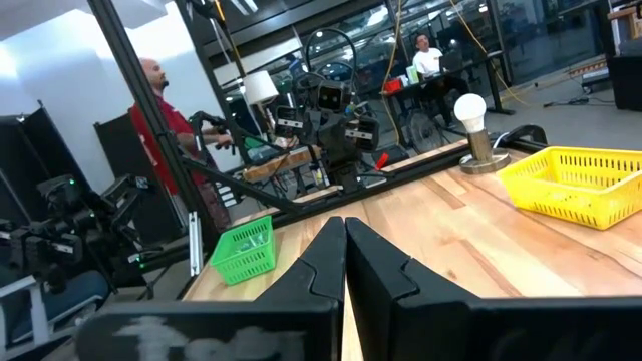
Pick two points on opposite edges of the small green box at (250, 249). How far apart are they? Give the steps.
Real size: about 11.1 cm
Edges: (212, 264), (272, 241)
Size in the image = sqrt((272 - 212)^2 + (264 - 241)^2) = 64 px
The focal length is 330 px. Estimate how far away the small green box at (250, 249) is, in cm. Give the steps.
Distance = focal length * real size / size in the image = 330 * 11.1 / 64 = 57.2 cm
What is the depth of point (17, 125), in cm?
262.6
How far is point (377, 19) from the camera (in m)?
3.940
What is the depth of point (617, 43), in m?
2.601
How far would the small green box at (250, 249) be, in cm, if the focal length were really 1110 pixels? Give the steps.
Distance = focal length * real size / size in the image = 1110 * 11.1 / 64 = 192.5 cm
